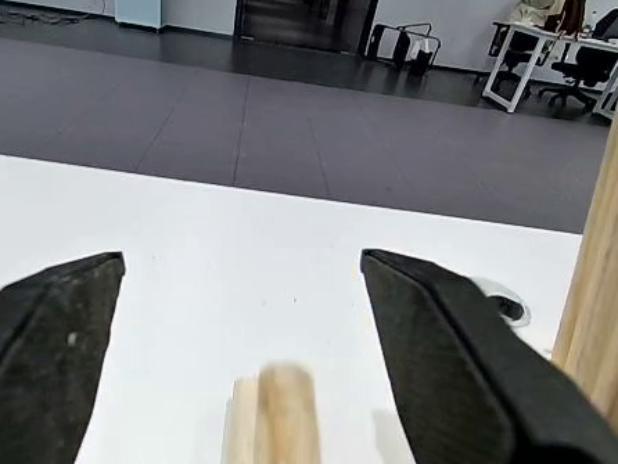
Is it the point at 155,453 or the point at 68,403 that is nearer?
the point at 68,403

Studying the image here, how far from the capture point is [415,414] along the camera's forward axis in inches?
2.98

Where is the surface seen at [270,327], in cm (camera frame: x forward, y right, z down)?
(30.1, -2.8, 7.0)

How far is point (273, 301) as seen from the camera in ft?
1.08

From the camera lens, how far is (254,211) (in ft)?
1.44

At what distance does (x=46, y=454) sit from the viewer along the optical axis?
0.06m

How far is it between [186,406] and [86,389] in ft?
0.54

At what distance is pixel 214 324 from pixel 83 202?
20.6 cm

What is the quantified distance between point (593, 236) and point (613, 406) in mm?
67

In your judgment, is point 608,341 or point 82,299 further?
point 608,341

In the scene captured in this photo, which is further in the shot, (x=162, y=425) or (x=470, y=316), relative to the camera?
(x=162, y=425)

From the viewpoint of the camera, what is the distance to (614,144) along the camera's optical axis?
16.0 cm

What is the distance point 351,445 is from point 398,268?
0.586ft

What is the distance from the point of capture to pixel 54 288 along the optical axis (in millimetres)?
65

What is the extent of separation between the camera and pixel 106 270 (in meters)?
0.09

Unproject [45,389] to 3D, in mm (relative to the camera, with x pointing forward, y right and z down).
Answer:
(61, -41, 25)

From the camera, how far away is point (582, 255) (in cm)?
17.7

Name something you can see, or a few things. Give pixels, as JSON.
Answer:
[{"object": "short bar", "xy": [290, 460]}]
